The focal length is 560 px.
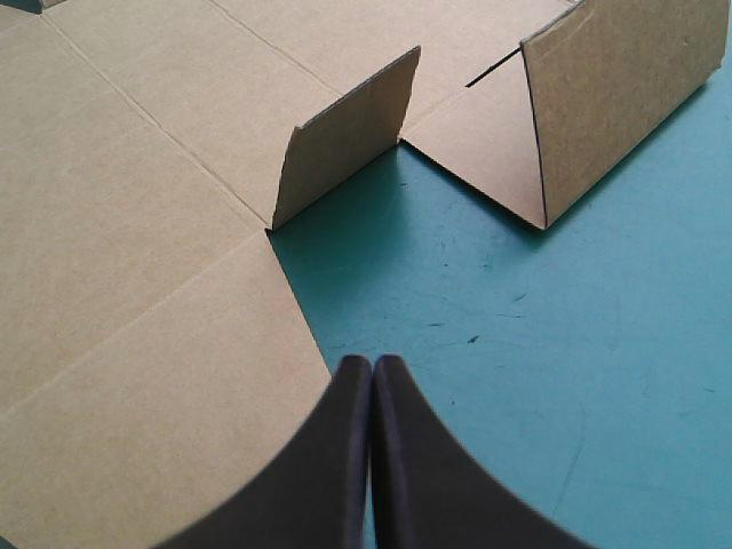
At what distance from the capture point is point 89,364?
26.3cm

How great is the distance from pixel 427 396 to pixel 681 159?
0.202m

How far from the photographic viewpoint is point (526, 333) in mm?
265

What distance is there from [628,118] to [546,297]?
0.110m

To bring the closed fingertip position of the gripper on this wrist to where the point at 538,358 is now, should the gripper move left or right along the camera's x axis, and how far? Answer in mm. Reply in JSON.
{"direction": "right", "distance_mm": 78}

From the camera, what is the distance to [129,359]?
26.3 centimetres

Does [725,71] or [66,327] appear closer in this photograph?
[66,327]

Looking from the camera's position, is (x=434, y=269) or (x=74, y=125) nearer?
(x=434, y=269)

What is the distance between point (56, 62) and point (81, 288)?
0.188 meters

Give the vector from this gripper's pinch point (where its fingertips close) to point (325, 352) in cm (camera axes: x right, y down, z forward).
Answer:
(-2.0, 1.7, 14.1)

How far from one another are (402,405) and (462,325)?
17.8 cm

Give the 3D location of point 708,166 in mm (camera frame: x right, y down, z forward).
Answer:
(191, -46, 317)

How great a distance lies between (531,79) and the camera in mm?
236

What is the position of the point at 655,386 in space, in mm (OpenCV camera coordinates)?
(127, 60, 249)

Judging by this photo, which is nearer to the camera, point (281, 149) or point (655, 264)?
point (655, 264)

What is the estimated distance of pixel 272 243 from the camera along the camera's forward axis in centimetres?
29.9

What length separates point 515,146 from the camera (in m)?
0.330

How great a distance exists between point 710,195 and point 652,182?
0.030 m

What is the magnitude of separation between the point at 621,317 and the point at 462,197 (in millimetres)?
100

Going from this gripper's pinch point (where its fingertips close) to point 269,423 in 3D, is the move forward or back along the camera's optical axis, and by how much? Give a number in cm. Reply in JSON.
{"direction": "forward", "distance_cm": 12.2}

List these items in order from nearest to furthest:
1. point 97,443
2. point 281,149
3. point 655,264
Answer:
1. point 97,443
2. point 655,264
3. point 281,149

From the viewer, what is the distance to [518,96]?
1.160 feet

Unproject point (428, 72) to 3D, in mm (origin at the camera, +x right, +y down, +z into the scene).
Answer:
(41, -115, 369)

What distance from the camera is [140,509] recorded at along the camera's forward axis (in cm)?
22.7

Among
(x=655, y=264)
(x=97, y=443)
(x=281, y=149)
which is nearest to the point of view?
(x=97, y=443)

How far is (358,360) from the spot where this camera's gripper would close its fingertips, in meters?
0.012

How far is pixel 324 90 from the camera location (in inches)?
14.29
